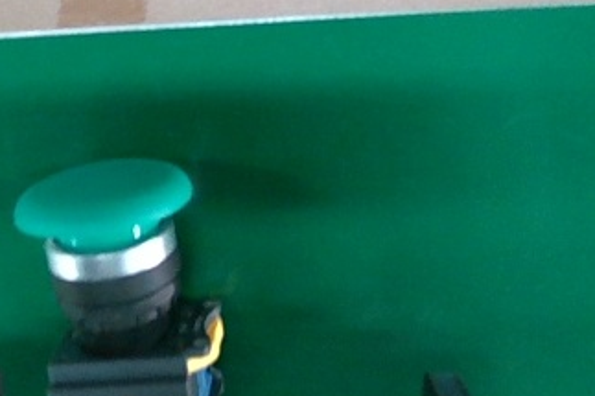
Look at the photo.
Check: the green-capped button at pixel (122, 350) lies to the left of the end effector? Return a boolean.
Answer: true
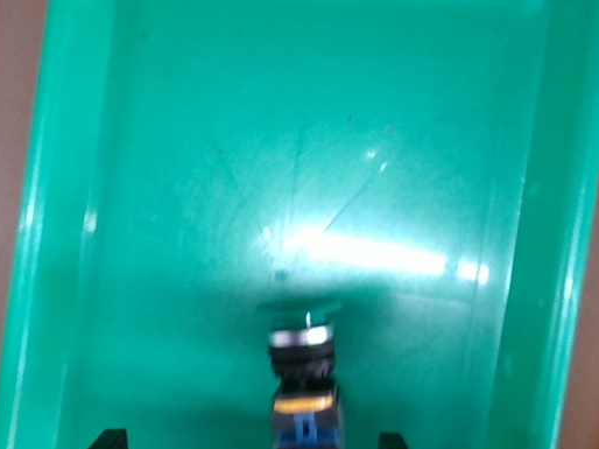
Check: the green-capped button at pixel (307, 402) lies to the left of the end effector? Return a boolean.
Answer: false
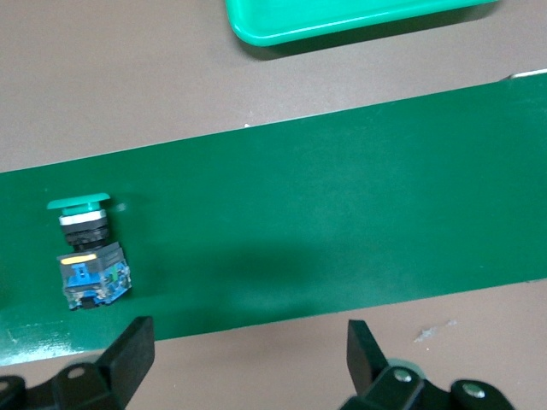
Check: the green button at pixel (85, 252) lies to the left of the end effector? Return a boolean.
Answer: true
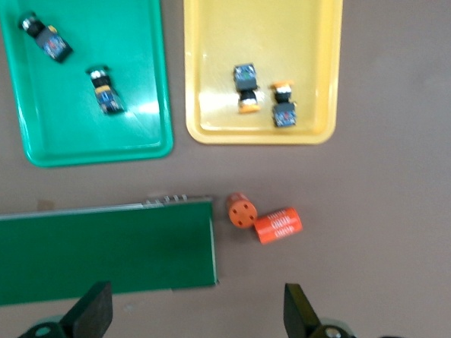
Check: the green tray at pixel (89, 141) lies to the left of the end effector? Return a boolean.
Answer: true
